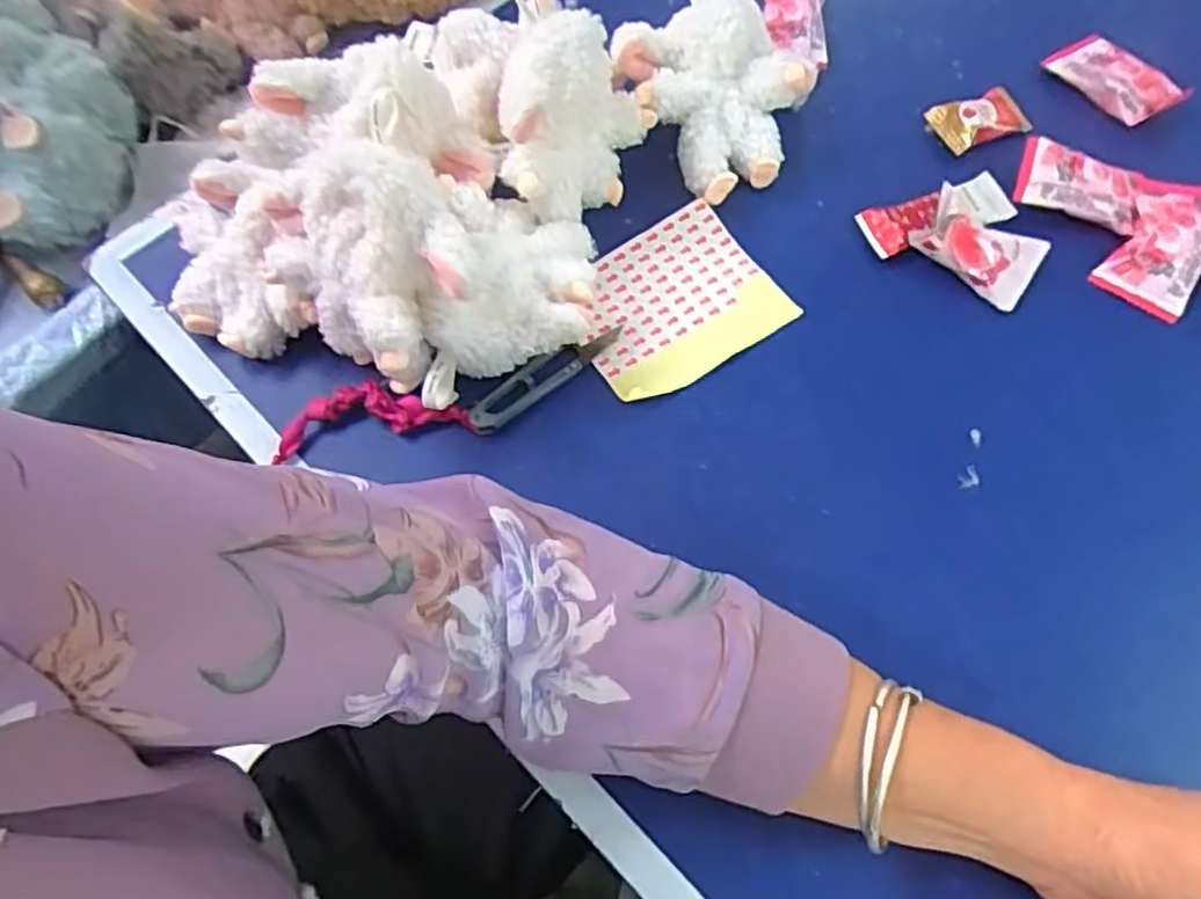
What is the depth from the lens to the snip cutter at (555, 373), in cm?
44.6
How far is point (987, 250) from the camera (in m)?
0.458
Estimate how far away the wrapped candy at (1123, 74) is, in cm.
52.2
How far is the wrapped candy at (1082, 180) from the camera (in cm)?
47.9
